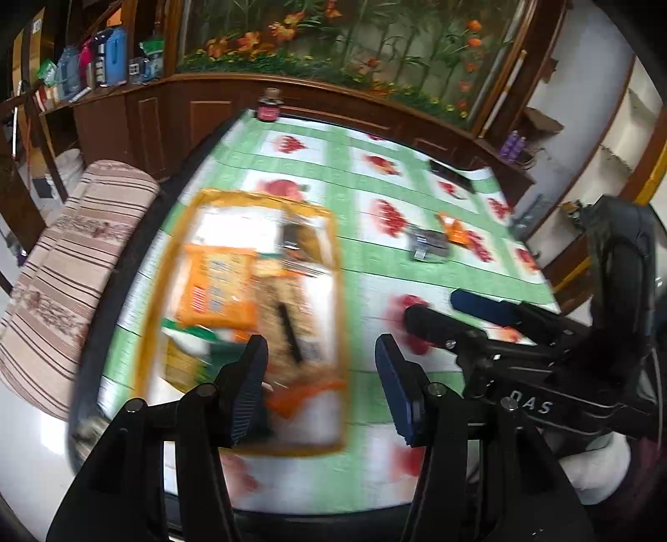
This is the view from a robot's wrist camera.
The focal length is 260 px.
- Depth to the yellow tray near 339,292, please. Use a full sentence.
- Relative to the camera, the yellow tray near 339,292 sits at a depth of 31.0 centimeters.
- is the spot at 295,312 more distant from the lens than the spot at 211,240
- no
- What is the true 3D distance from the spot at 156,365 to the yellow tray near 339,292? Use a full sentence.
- The estimated distance from the yellow tray near 339,292 to the spot at 156,365 is 22.0 centimeters.
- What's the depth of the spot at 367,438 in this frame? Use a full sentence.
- The distance between the camera and the spot at 367,438 comes out to 21.7 centimeters.
